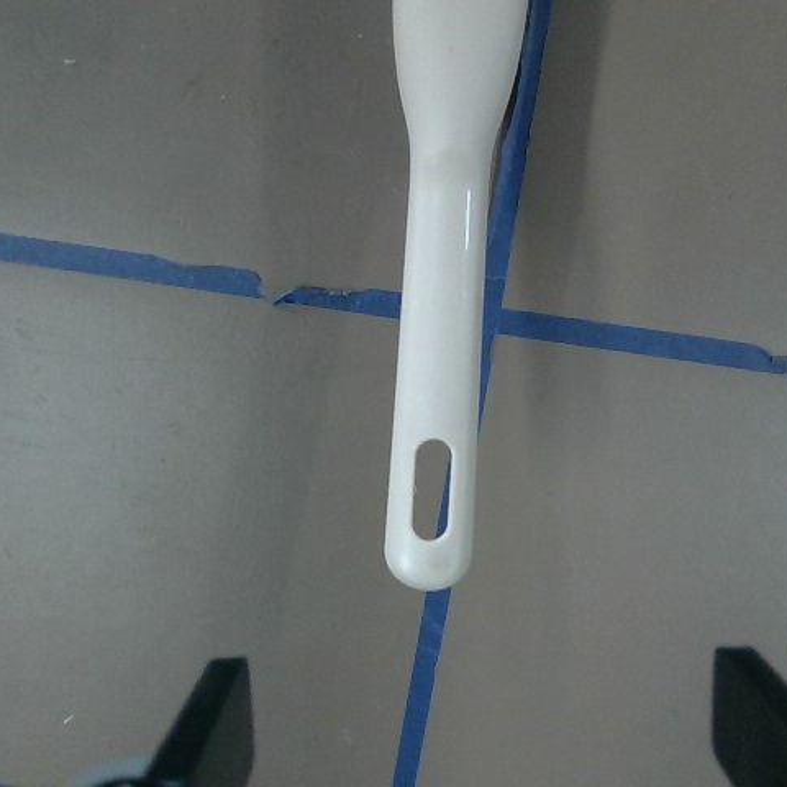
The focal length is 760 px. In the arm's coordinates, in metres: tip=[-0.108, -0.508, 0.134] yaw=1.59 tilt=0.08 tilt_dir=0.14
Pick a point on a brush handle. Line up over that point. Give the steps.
Brush handle: pixel (458, 48)
Where the gripper would land: (462, 572)
Gap right in the image ~ 0.003 m
Gap up in the image ~ 0.142 m
Image right, in the arm's axes = (cos(yaw), sin(yaw)) = (cos(1.59), sin(1.59)) = (-0.019, 1.000)
Image up, in the arm's axes = (-sin(yaw), cos(yaw)) = (-1.000, -0.019)
Move = gap right * image right + gap up * image up = 0.003 * (-0.019, 1.000) + 0.142 * (-1.000, -0.019) = (-0.142, 0.000) m
New position = tip + move = (-0.108, -0.508) + (-0.142, 0.000) = (-0.250, -0.508) m
Length of the move = sqrt((-0.142)**2 + 0.000**2) = 0.142 m
Lined up before moving (within 0.02 m)? 0.142 >= 0.02, so no
